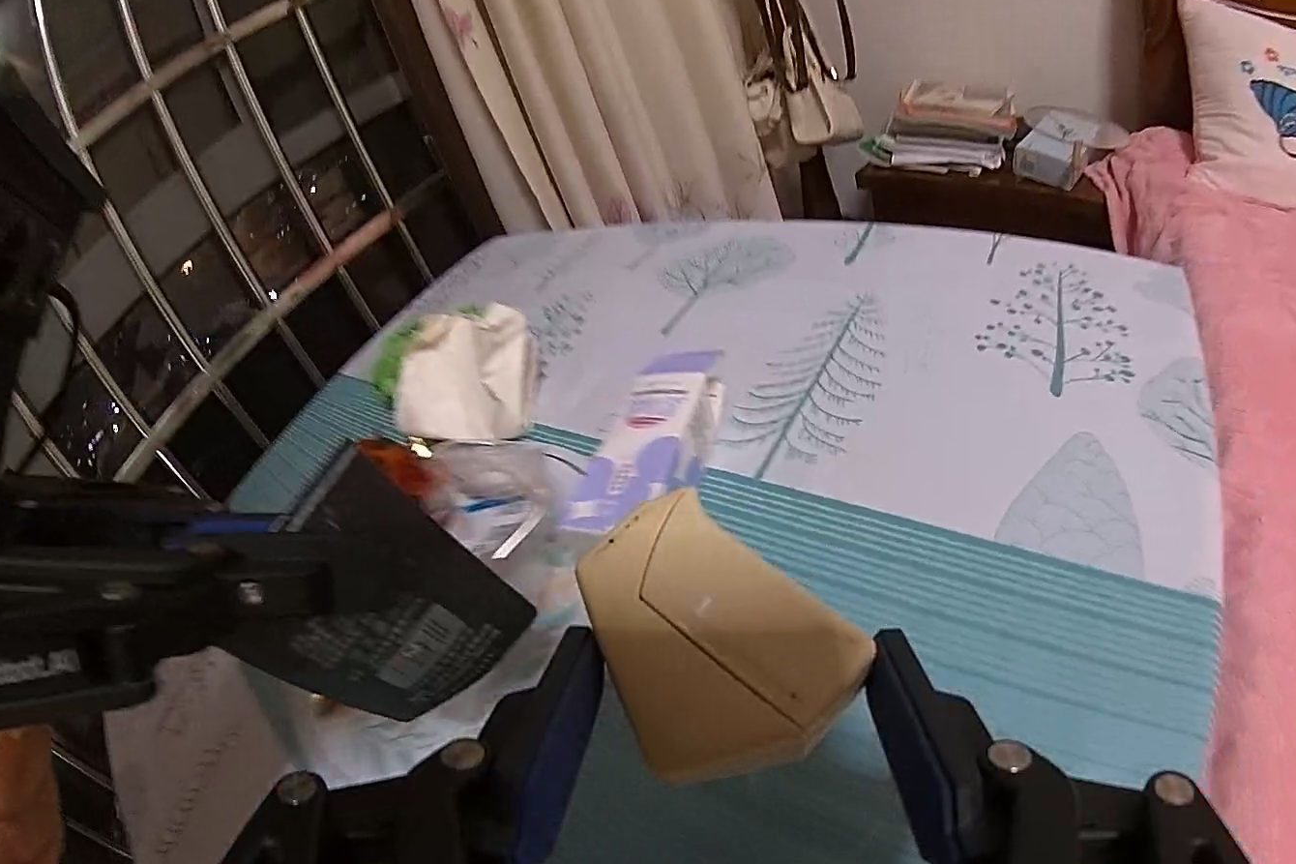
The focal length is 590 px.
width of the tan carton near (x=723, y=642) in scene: 1.6 inches.
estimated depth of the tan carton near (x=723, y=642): 4.2 inches.
